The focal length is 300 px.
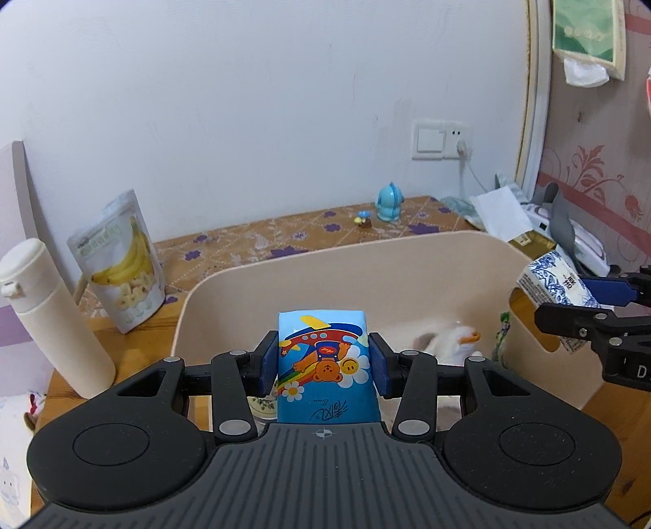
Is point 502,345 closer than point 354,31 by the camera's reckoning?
Yes

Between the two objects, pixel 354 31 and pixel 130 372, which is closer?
pixel 130 372

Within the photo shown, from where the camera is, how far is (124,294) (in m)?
0.322

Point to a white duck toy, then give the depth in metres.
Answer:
(452, 346), 0.247 metres

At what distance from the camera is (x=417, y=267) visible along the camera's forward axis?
289 mm

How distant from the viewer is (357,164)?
1.921 feet

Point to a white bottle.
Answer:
(53, 318)

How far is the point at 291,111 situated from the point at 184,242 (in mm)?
308

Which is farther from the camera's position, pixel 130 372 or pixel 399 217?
pixel 399 217

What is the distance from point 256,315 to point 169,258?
30.0 cm

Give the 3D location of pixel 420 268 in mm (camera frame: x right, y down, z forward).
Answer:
(95, 2, 290)

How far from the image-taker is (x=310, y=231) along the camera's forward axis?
0.533 metres

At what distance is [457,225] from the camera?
54.3 centimetres

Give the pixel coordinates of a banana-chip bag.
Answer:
[122, 261]

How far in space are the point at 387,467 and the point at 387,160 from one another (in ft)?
2.041

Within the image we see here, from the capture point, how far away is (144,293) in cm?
34.7

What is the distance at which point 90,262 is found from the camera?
27.8 centimetres

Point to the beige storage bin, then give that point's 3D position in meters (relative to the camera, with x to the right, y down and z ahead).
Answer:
(326, 261), at (0.002, -0.005, 0.260)

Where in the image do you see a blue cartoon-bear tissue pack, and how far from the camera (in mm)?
(326,374), 124 mm

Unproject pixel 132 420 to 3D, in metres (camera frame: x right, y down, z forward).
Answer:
(-0.046, 0.037, 0.055)

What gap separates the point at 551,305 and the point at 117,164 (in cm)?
61.0

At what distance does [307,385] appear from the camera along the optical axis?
12.1cm
